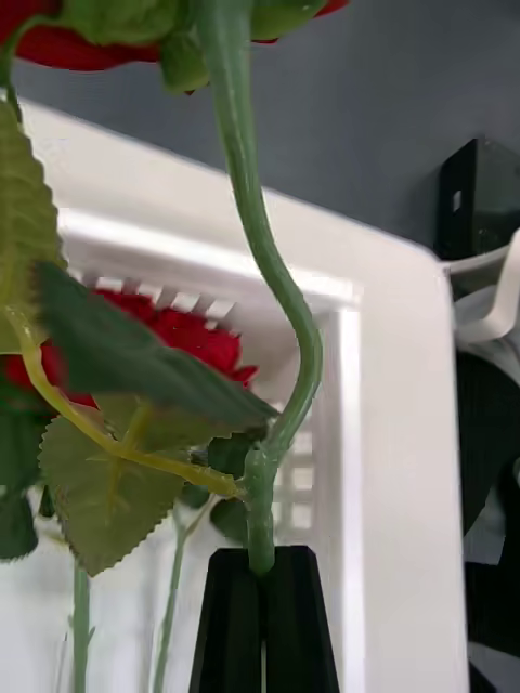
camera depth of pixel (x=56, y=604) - 271 millimetres
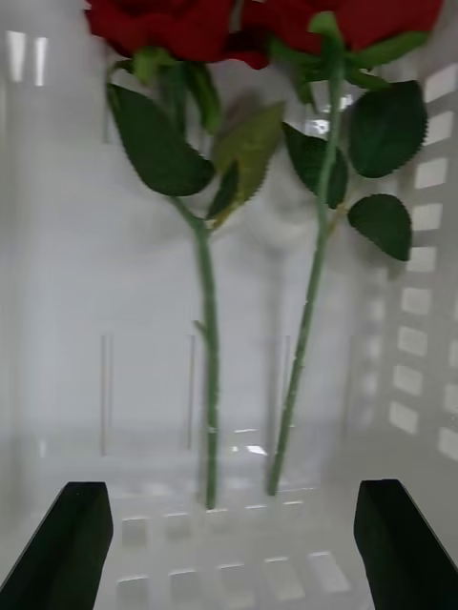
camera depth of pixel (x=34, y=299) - 201 millimetres
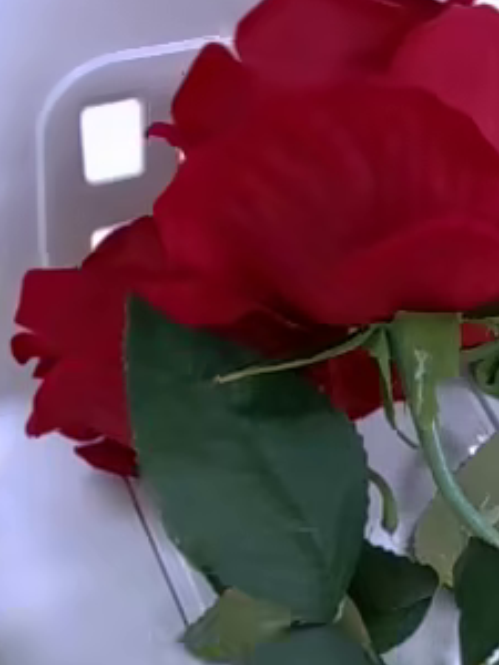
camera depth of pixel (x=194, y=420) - 167 millimetres
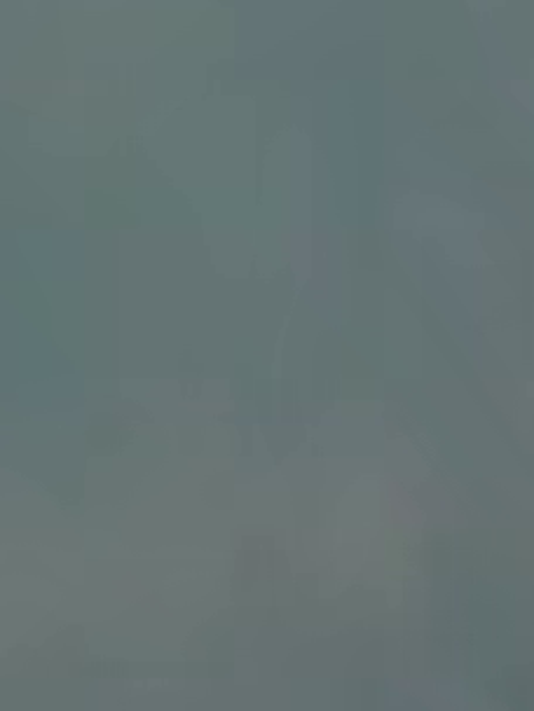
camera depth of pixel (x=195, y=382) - 109 millimetres
